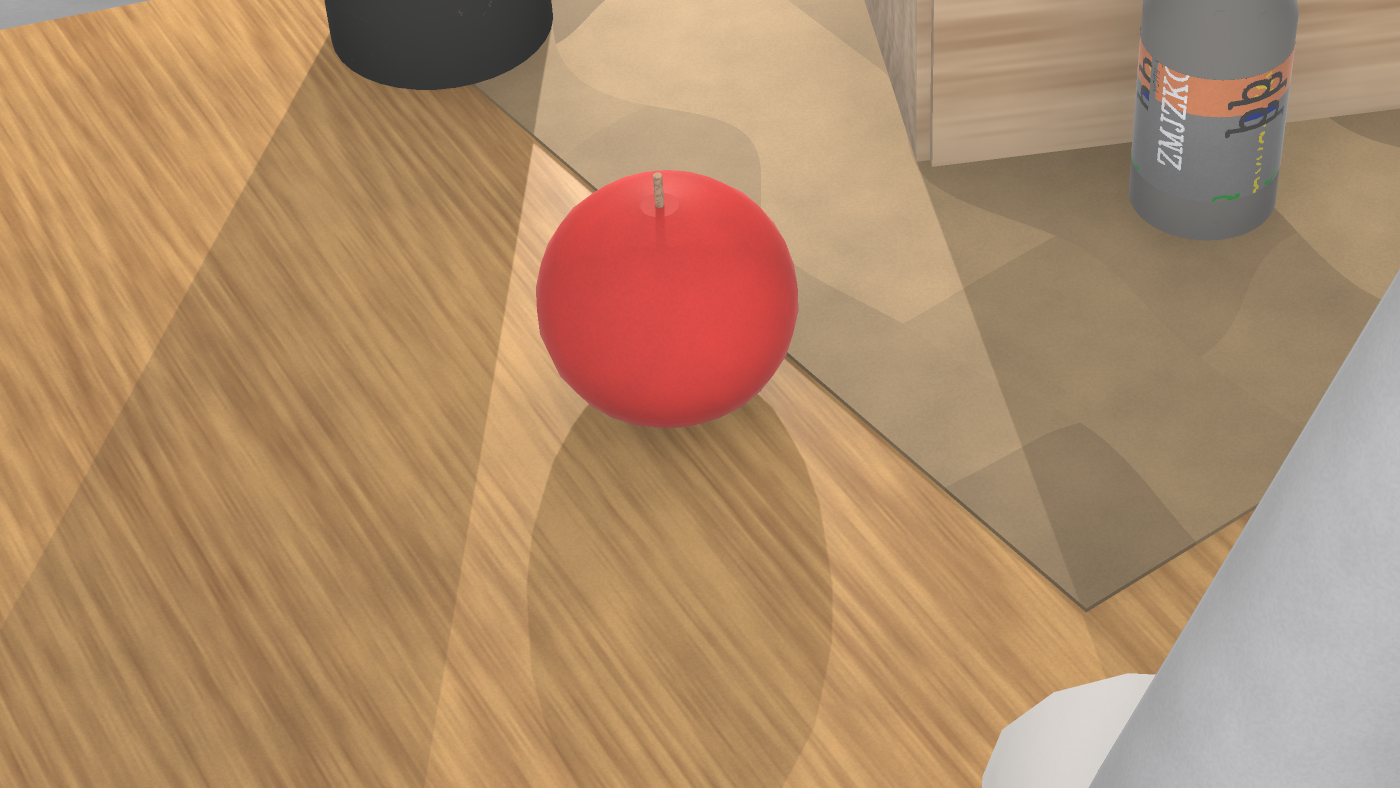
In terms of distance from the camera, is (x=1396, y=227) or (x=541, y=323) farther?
(x=1396, y=227)

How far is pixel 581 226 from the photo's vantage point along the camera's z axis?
722 millimetres

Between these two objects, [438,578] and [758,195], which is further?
[758,195]

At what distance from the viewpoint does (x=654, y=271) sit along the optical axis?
70.6cm

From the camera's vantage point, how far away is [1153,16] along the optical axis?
2.500 feet

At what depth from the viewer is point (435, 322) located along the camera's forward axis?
79.1 cm

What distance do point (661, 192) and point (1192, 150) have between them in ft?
0.551

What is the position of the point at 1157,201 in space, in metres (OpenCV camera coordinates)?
(0.138, -0.058, 0.797)

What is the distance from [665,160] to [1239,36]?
0.189 metres

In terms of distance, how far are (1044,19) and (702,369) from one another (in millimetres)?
172

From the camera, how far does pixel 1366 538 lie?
40.3 cm

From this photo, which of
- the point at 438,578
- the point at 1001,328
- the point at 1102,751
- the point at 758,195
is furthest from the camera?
the point at 758,195

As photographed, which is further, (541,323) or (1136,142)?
(1136,142)

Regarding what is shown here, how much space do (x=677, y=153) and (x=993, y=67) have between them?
0.346 feet

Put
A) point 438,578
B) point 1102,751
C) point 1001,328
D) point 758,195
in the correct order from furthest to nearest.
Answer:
1. point 758,195
2. point 1001,328
3. point 438,578
4. point 1102,751

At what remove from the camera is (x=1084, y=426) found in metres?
0.742

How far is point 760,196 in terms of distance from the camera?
0.825 meters

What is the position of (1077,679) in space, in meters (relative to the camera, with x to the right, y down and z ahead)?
(0.096, 0.073, 0.676)

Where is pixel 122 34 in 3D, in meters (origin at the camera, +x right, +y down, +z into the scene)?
(-0.199, -0.124, 0.911)

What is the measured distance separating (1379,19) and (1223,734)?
17.02 inches

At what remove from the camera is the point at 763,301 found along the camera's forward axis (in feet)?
2.349

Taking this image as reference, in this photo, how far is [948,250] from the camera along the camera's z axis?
0.801 metres

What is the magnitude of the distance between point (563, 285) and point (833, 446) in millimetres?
90
